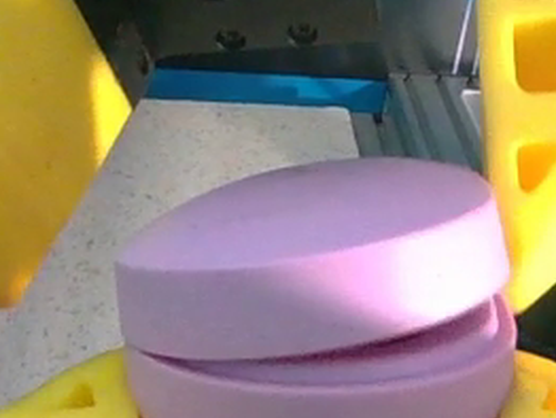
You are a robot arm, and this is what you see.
Query: Tell me the distance from the viewpoint to the point at [476, 376].
Result: Around 7.2cm.
Query: distance from camera to the point at [41, 185]?
Result: Around 13.3cm.
Query: Quick one: depth of the point at [149, 380]?
Result: Around 7.5cm.
Query: Say the depth of the point at [406, 196].
Result: Around 8.3cm.
Query: Guess how far the point at [291, 327] is from the lens.
Result: Around 6.8cm.
Query: What's the difference between how far the point at [372, 138] is and how far the point at [15, 385] is from the camera?
Result: Around 23.7cm.
